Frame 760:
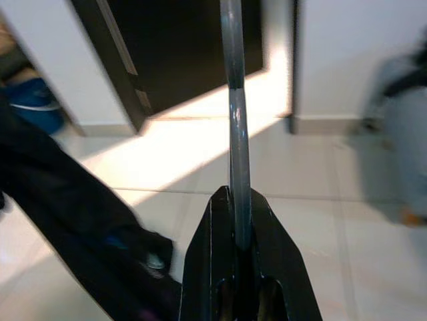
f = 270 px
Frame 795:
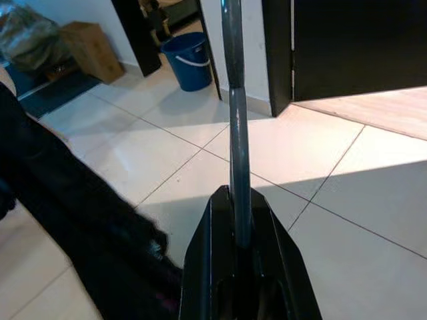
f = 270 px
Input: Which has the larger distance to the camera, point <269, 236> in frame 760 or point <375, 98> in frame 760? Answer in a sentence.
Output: Point <375, 98> in frame 760 is further.
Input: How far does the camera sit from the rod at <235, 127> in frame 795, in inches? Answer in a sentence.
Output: That's 3.0in.
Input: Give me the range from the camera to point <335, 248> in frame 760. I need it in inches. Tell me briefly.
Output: Somewhere near 32.1in.
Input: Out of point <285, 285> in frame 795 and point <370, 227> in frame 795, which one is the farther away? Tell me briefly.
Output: Point <370, 227> in frame 795, by depth.
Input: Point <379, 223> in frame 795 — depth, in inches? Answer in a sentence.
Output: I'd estimate 31.9in.
